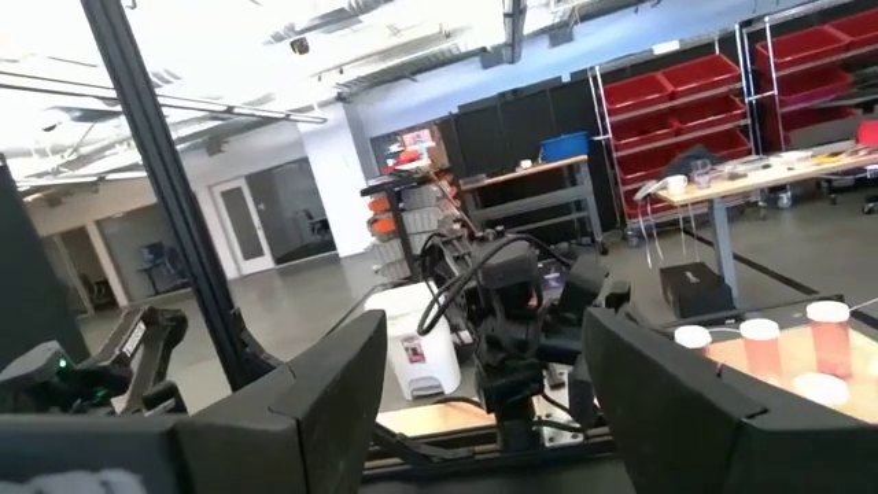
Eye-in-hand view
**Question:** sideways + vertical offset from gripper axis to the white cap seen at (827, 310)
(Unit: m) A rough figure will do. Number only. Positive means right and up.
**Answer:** (0.32, -0.12)

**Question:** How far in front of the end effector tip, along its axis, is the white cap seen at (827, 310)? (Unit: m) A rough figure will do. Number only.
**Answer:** 0.23

